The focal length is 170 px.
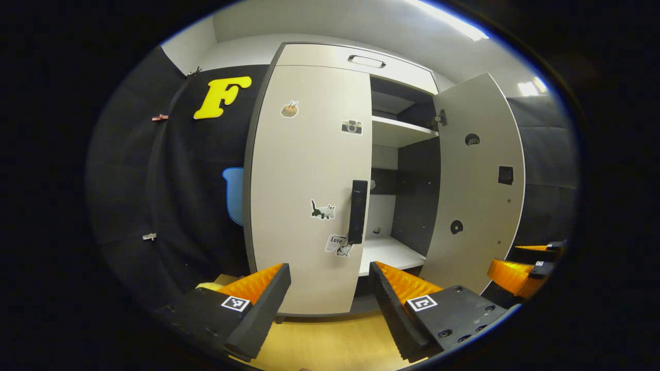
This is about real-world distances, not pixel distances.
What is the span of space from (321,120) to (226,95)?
69.4cm

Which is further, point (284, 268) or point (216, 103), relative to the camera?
point (216, 103)

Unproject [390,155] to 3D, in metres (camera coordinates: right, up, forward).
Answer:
(0.268, 0.160, 0.674)

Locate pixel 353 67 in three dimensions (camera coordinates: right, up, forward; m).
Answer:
(0.068, 0.378, 0.337)

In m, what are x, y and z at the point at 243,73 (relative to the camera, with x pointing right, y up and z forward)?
(-0.482, 0.722, 0.614)

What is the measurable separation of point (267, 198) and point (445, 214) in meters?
0.453

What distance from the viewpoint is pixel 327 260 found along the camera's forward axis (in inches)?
13.93

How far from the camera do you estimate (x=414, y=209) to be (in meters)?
0.551

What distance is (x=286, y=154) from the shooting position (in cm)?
32.1

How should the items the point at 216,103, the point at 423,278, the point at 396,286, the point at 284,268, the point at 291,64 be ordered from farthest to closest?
the point at 216,103, the point at 423,278, the point at 291,64, the point at 284,268, the point at 396,286

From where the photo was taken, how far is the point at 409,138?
0.493 metres

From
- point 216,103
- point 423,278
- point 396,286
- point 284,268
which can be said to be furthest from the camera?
point 216,103

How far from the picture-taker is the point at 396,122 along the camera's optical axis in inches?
15.47

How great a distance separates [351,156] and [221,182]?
0.623 meters

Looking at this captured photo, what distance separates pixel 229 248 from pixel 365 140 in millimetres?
806

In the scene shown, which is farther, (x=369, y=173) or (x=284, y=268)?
(x=369, y=173)

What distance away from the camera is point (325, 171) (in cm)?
33.5

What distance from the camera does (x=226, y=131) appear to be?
0.630m

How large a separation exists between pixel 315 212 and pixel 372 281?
22.7 centimetres

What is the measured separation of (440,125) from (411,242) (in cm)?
48.3

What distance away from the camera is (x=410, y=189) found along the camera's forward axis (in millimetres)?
583

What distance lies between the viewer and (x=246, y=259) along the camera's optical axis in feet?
2.233

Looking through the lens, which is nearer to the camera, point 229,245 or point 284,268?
point 284,268
